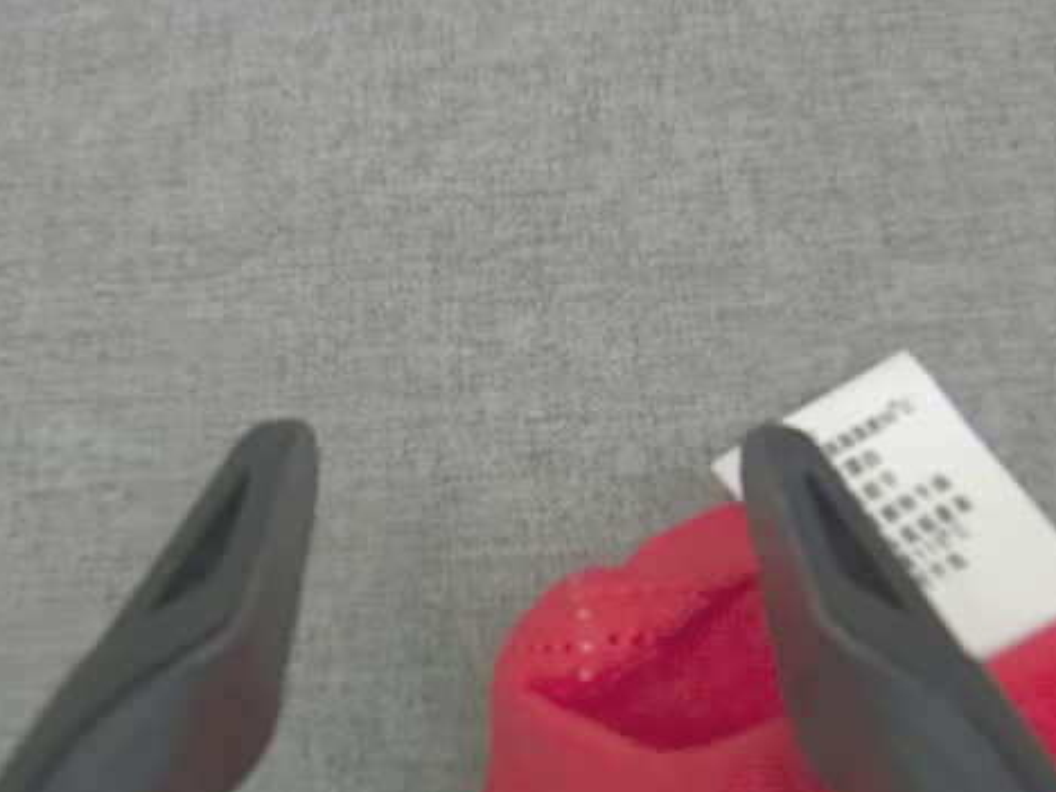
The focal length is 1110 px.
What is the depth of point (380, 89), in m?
0.158
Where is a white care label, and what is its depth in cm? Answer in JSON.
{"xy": [953, 504], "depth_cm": 11.6}
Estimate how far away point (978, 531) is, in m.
0.114
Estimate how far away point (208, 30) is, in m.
0.167
